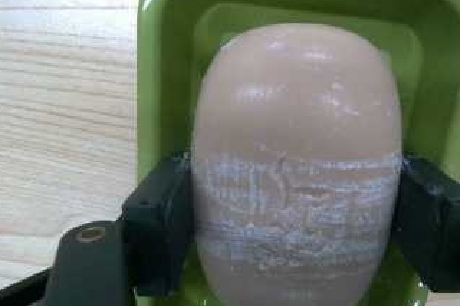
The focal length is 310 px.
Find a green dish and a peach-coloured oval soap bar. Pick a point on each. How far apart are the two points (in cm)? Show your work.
Green dish: pixel (429, 26), depth: about 8.5 cm
Peach-coloured oval soap bar: pixel (298, 158), depth: about 6.3 cm
Gap in the image plane: about 5.2 cm
Depth gap = 8.5 - 6.3 = 2.2 cm
Total distance = sqrt(gap in the image plane^2 + depth gap^2) = sqrt(5.2^2 + 2.2^2) = 5.6 cm
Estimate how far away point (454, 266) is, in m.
0.068
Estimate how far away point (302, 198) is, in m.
0.066
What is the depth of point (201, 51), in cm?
9.7
